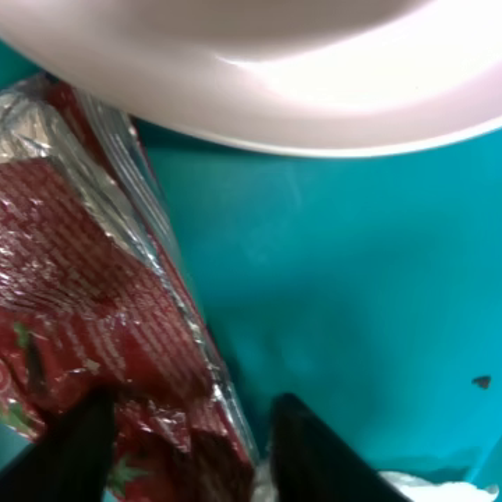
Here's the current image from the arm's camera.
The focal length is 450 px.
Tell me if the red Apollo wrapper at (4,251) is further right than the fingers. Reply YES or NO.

NO

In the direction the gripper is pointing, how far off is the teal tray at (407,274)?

3.0 centimetres

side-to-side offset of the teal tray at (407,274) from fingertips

right 5.5 centimetres

